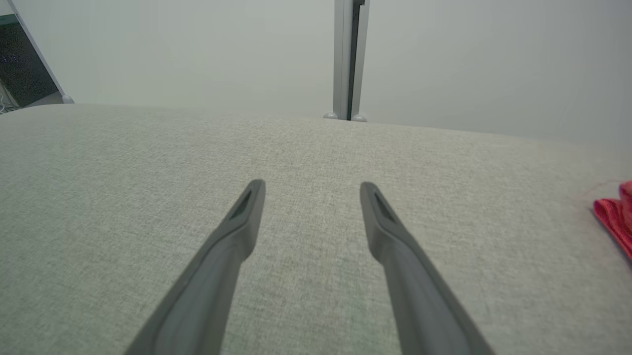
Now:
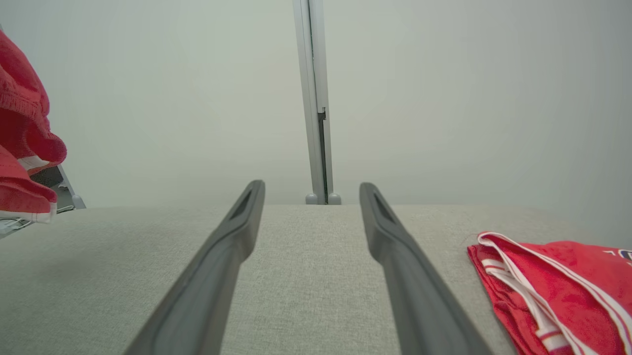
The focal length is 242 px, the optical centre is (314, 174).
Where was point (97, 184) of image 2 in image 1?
[86, 84]
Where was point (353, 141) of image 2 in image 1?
[397, 42]
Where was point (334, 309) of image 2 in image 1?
[363, 283]
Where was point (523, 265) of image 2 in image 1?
out of view
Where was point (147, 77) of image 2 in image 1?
out of view
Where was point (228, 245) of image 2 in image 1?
on the gripper
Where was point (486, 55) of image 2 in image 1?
out of view
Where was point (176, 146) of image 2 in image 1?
[166, 37]
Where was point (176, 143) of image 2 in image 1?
[165, 32]
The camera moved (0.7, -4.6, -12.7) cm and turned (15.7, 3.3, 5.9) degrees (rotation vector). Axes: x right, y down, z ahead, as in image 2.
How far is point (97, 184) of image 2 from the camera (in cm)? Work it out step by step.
Same point in image 1: (86, 84)
Lens distortion: too large to triangulate
Depth by eye ≈ 89.7 cm
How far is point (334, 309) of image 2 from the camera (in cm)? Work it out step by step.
Same point in image 1: (363, 283)
Lens distortion: small
With the camera's turn undone = (363, 283) rotated by (-15.7, -3.3, -5.9) degrees = (373, 368)
Parallax in y = 368 − 309 = 59 px
Pixels from centre = 368 − 174 = 194 px
Depth = (focal length × move down − pixels from centre × move ahead) ÷ parallax = (242 × (-4.6) − 194 × (-12.7)) ÷ 59 = (-1113.2 − (-2463.8)) ÷ 59 = 1350.6 ÷ 59 = 22.9 cm
